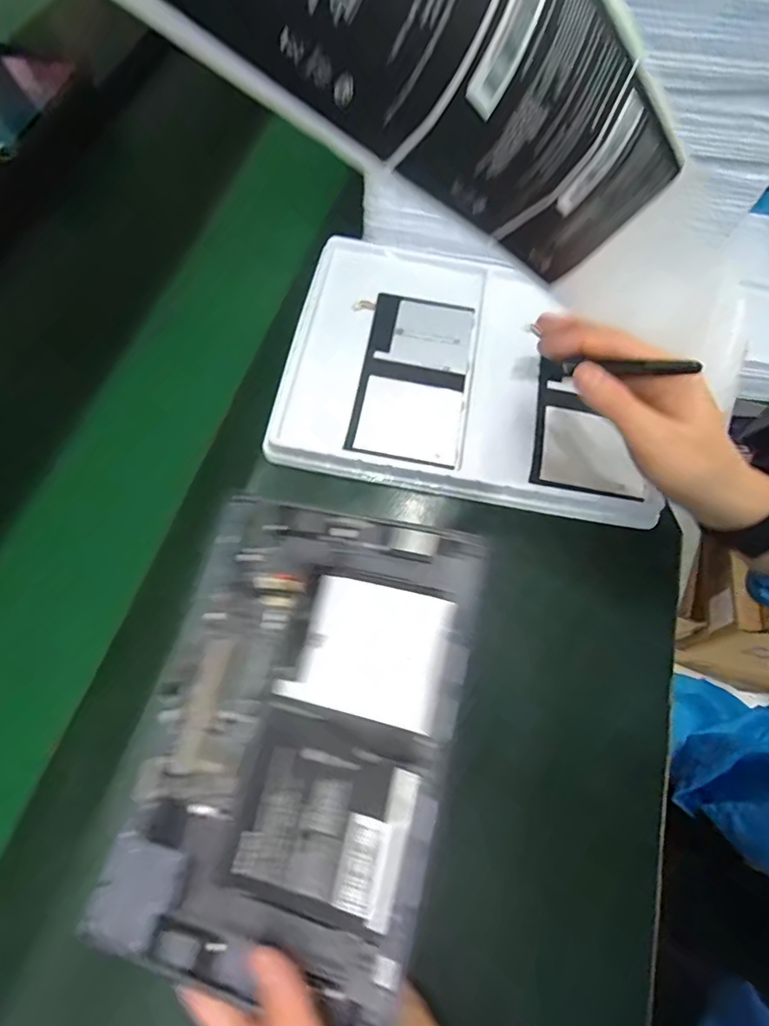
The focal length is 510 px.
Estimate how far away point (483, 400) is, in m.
0.426
